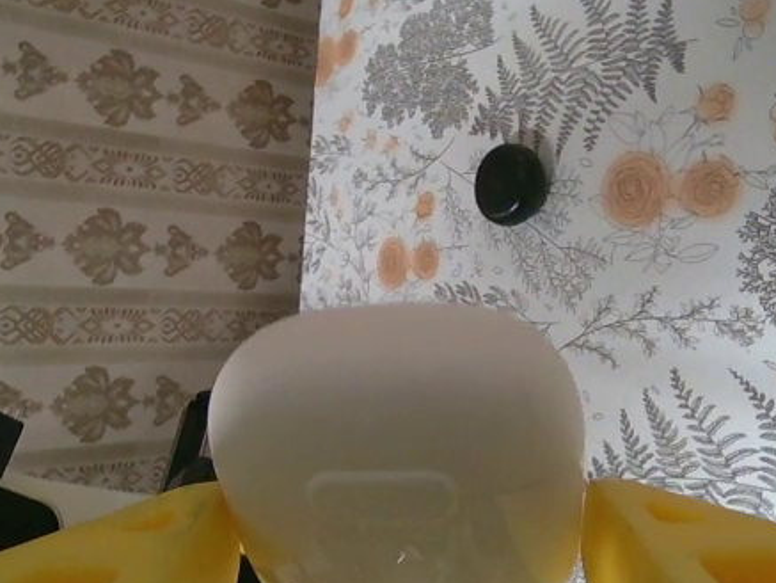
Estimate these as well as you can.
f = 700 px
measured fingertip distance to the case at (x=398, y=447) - 20 mm
